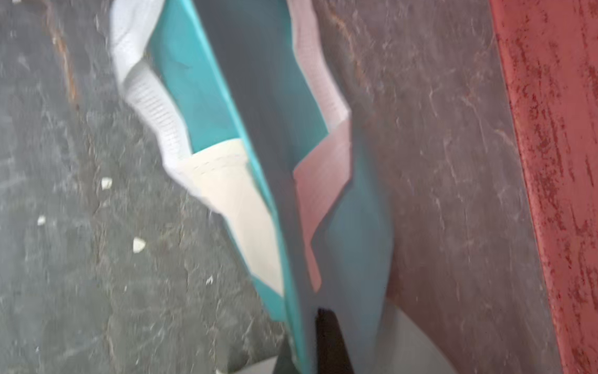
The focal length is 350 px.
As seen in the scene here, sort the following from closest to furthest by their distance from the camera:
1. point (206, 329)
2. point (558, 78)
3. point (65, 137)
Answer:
point (65, 137) → point (206, 329) → point (558, 78)

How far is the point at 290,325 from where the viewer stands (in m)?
0.09

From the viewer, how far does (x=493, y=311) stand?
42.4 centimetres

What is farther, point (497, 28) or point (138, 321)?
point (497, 28)

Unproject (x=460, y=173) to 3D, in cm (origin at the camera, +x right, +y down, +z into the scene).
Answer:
(19.4, -1.7, 42.6)

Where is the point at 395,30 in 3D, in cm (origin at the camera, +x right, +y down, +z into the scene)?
(11.7, -17.8, 40.6)

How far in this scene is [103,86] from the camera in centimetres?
26.9

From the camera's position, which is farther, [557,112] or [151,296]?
[557,112]

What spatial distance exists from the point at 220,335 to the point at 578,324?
17.60 inches

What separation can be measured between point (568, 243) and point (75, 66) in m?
0.57

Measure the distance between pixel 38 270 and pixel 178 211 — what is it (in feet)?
0.31

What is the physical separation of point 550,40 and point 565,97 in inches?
3.02

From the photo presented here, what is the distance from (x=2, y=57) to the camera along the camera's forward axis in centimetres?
24.3

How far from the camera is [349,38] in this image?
14.78 inches

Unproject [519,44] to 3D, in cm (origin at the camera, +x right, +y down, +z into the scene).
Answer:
(32.3, -19.5, 49.1)

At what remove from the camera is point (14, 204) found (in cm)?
24.2

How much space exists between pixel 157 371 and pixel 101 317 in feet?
0.18

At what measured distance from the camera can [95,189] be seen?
263 mm

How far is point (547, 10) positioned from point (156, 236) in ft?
1.79

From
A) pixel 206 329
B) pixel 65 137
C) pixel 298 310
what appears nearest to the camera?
pixel 298 310

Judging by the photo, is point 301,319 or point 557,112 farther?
point 557,112

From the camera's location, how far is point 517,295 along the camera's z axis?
0.44m

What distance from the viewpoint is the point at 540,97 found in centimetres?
47.1
